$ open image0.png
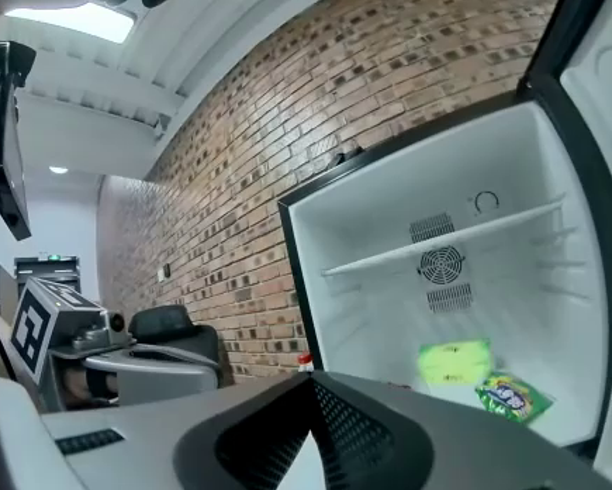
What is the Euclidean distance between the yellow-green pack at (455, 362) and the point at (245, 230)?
86.1 centimeters.
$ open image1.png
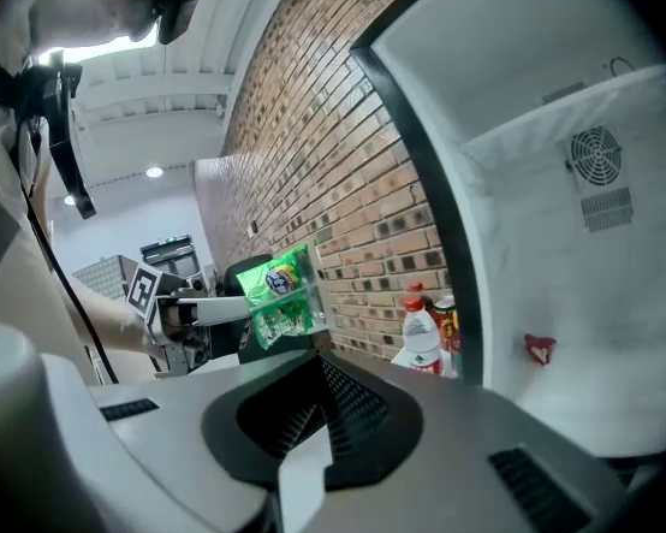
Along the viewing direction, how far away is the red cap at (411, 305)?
28.2 centimeters.
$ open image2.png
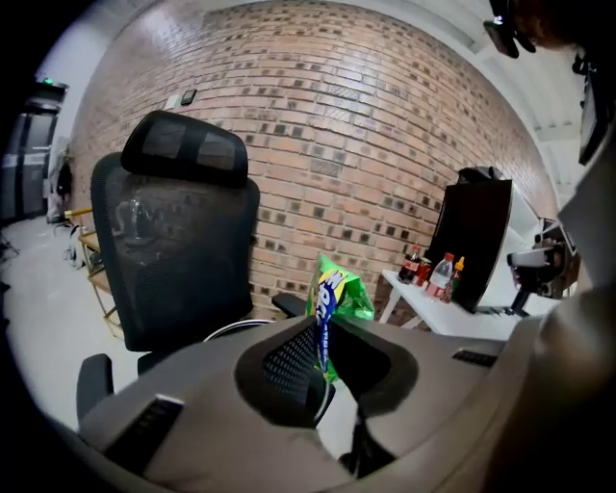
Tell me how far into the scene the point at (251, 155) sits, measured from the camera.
51.7 centimeters.
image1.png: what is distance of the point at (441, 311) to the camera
34.4 centimeters.
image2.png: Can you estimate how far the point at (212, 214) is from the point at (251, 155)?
30.4 centimeters.
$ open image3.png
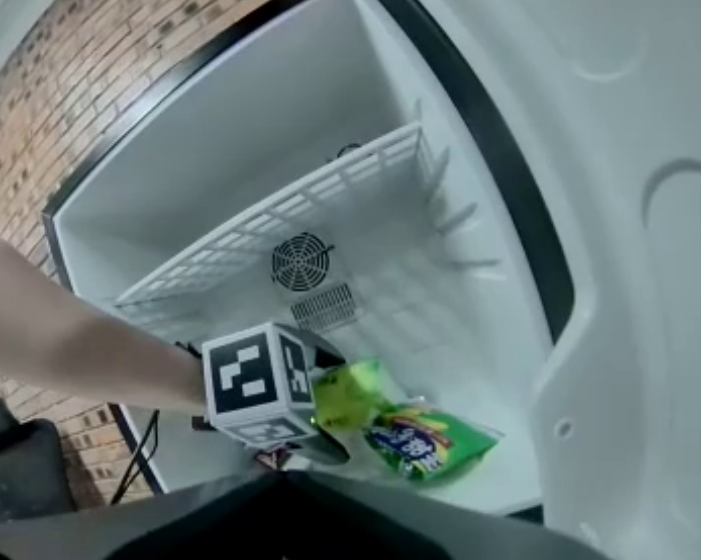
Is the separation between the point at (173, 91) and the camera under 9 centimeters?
No.
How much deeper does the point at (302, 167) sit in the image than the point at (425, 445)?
15.5 centimeters.
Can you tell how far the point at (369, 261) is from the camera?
40.1 centimeters.
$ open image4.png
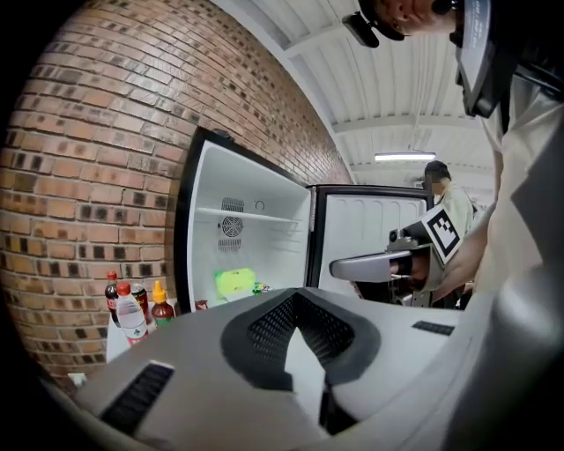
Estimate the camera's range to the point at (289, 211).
52.8 centimeters.
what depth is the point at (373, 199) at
38.7 centimeters.
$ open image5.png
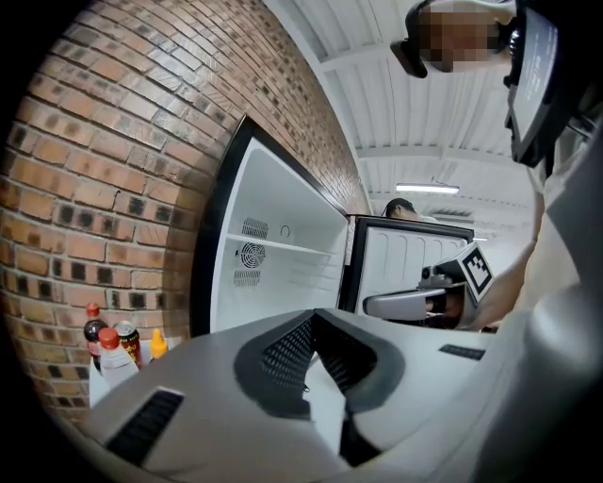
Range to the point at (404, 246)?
38.0 centimeters.
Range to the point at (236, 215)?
33.3 centimeters.
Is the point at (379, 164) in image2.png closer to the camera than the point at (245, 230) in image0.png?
Yes.
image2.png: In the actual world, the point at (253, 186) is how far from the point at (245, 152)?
13.6 centimeters.
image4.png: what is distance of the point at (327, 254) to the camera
43.7 centimeters.
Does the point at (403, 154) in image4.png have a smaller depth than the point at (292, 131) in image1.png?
No.
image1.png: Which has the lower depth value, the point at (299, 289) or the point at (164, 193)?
The point at (299, 289).
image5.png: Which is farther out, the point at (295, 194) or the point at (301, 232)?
The point at (301, 232).
